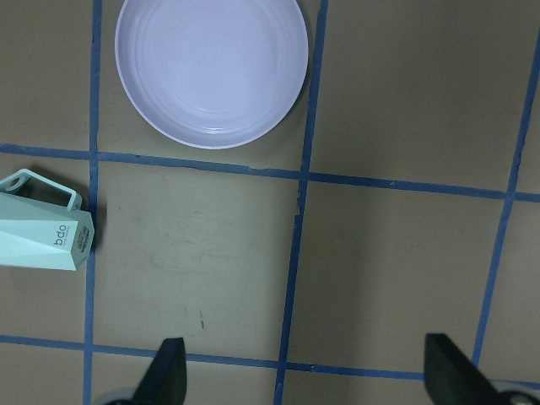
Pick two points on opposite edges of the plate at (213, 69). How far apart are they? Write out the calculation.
True size ≈ 19.5 cm
Edges: (119, 74), (305, 74)
Size in pixels = 305 - 119 = 186 px
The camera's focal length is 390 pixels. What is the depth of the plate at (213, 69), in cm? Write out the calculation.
Distance from the camera = focal length · true size / size in pixels = 390 · 19.5 / 186 = 40.9 cm
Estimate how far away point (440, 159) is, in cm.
45.0
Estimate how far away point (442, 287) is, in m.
0.48
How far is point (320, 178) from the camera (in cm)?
45.3
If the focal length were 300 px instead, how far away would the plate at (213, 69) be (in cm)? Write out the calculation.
Distance from the camera = focal length · true size / size in pixels = 300 · 19.5 / 186 = 31.5 cm
